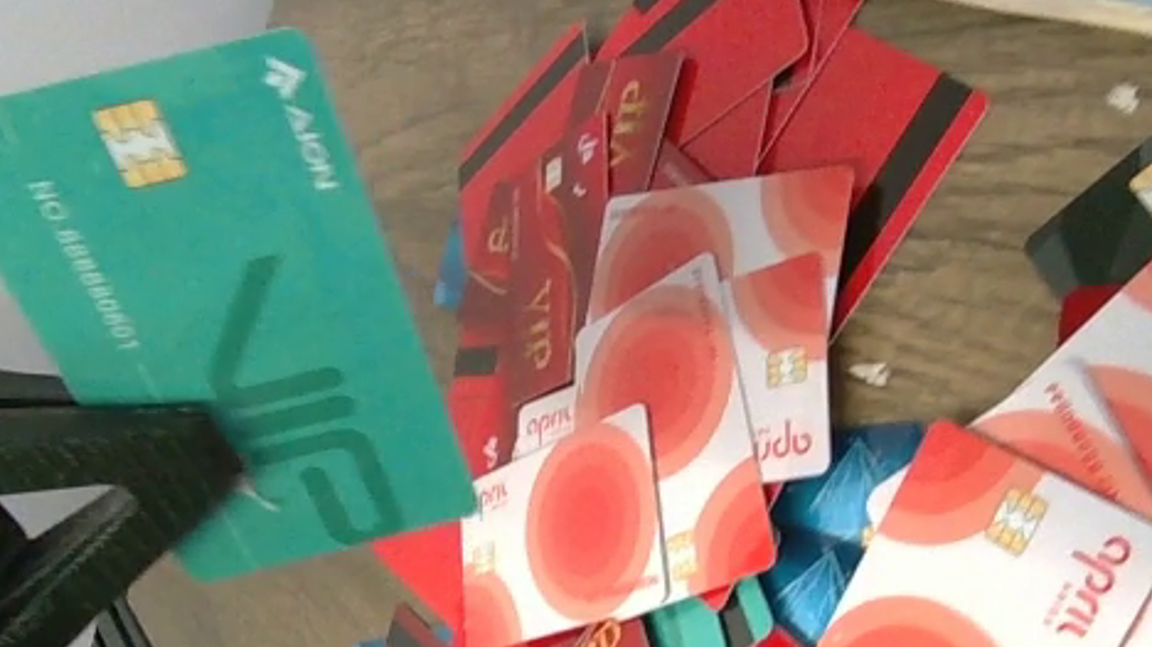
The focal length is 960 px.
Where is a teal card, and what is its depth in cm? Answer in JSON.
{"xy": [171, 212], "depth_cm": 13.6}
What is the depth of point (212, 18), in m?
0.650
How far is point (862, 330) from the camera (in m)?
0.224
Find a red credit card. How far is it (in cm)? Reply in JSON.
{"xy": [882, 111], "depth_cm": 22.9}
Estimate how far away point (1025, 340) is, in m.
0.194
